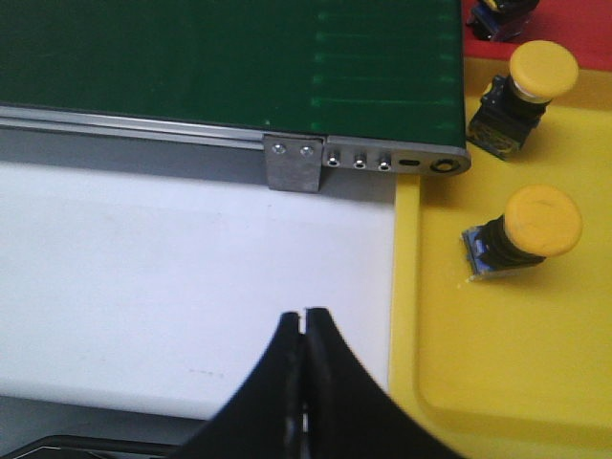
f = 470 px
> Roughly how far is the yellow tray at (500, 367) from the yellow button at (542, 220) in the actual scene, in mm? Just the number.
99
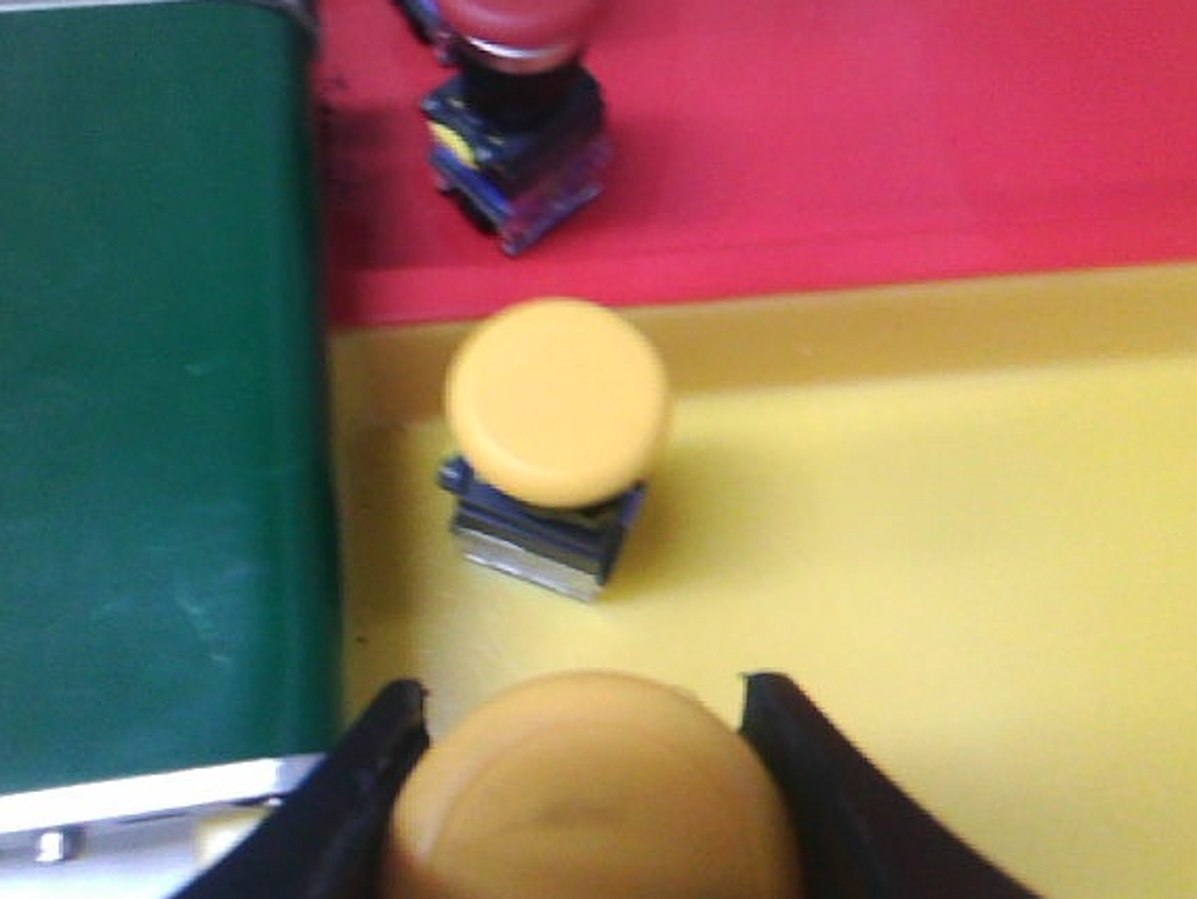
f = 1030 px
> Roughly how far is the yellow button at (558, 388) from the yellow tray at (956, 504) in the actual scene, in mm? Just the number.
128
